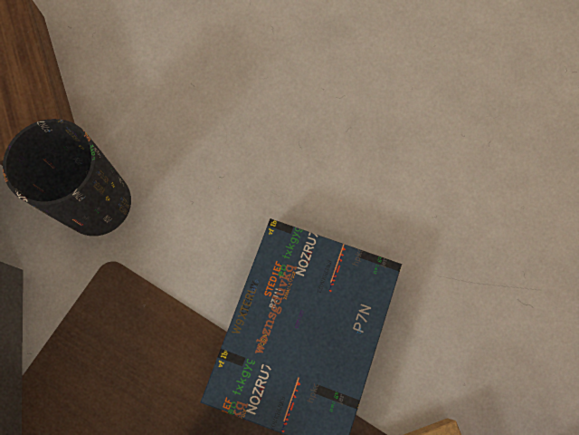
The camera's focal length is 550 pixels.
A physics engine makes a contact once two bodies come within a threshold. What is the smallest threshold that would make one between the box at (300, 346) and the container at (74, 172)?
10.7 cm
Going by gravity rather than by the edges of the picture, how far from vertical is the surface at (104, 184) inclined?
1°
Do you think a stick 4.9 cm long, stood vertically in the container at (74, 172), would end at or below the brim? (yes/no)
yes
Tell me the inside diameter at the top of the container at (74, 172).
5.3 cm
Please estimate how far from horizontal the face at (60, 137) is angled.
89°
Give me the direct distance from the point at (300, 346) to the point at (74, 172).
21.6 cm
